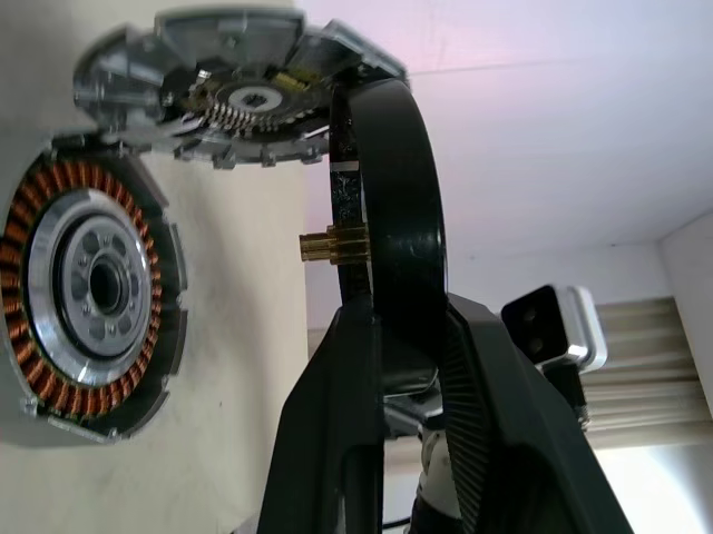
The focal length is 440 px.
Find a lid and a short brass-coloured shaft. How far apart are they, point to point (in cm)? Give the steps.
Lid: at (226, 88), depth ≈ 10.7 cm
Short brass-coloured shaft: at (340, 245), depth ≈ 12.0 cm
Gap across the image ≈ 4.7 cm
Depth gap = 12.0 − 10.7 = 1.3 cm
Distance = √(gap across the image² + depth gap²) = √(4.7² + 1.3²) = 4.9 cm
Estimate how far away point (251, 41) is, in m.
0.09
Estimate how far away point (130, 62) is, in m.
0.09
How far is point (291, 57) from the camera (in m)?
0.10
